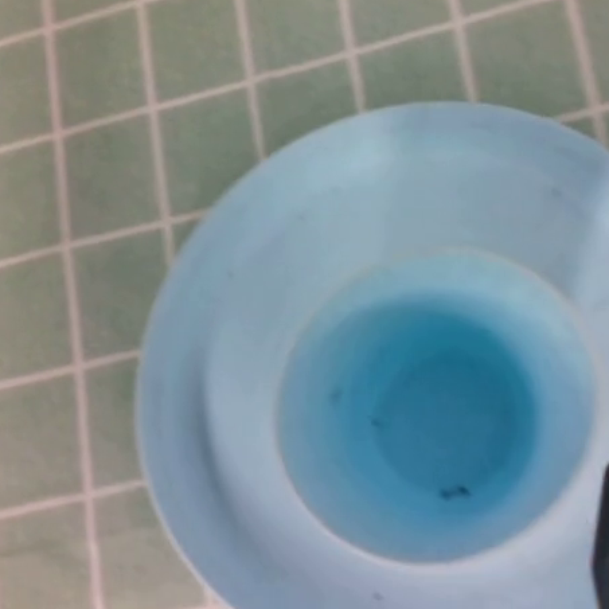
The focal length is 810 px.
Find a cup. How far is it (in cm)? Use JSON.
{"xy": [430, 408], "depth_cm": 29.0}
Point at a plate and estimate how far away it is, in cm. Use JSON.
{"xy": [230, 300], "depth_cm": 30.4}
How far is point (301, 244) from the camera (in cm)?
30.4
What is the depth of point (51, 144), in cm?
33.6
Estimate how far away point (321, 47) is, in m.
0.322
